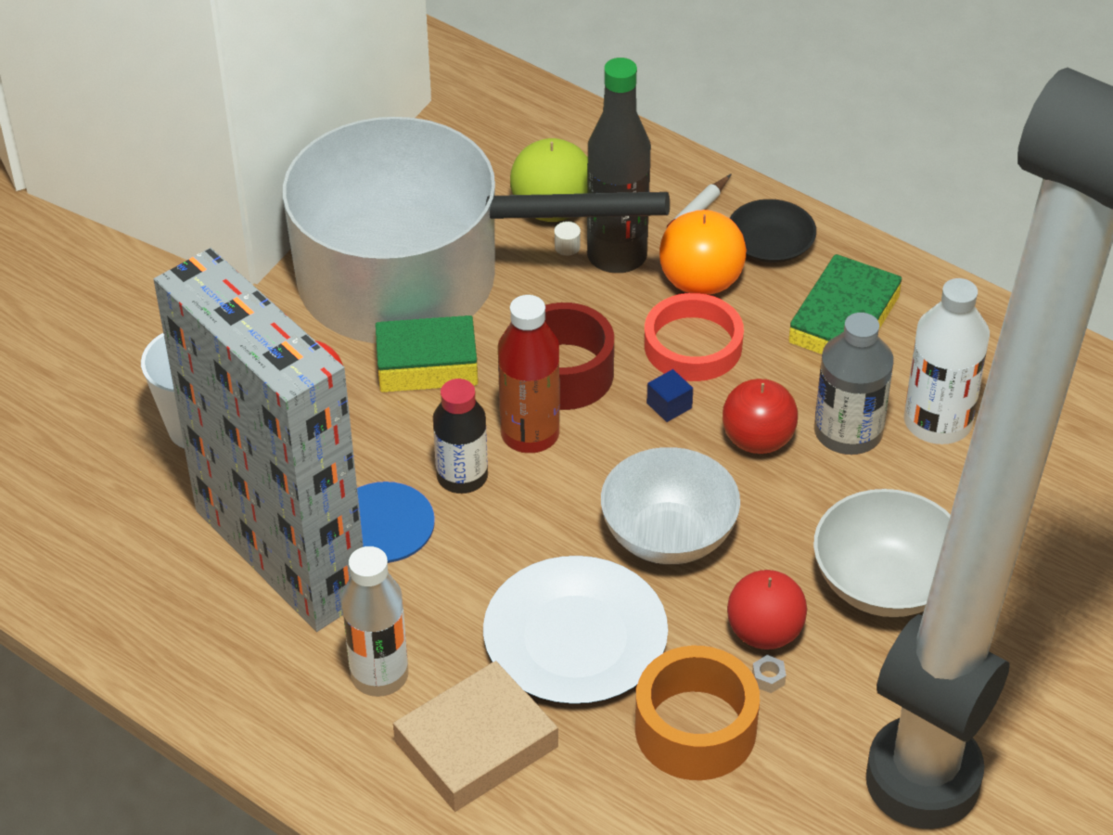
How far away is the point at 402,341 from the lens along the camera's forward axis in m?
2.157

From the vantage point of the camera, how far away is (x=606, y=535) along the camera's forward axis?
2044 millimetres

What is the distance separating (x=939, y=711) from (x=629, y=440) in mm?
488

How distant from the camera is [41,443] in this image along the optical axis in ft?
6.961

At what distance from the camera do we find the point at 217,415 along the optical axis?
189.6 cm

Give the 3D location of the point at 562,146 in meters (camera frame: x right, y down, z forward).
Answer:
(0.006, -0.267, 2.283)

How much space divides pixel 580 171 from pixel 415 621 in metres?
0.529

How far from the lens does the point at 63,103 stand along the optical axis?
2.220 metres

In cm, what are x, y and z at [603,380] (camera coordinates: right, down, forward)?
(4.3, -3.4, 214.2)

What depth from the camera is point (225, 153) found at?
2.140 m

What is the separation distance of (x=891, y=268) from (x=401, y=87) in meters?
0.534

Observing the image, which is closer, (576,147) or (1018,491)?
(1018,491)

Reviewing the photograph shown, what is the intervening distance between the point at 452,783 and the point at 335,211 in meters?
0.696

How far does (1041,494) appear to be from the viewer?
2.073 metres

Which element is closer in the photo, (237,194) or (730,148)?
(237,194)

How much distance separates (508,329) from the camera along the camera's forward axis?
6.658ft

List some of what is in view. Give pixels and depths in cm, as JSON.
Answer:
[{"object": "bottle", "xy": [619, 172], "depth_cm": 217.3}, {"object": "sponge", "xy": [426, 353], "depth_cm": 214.7}]

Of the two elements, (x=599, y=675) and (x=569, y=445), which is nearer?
(x=599, y=675)
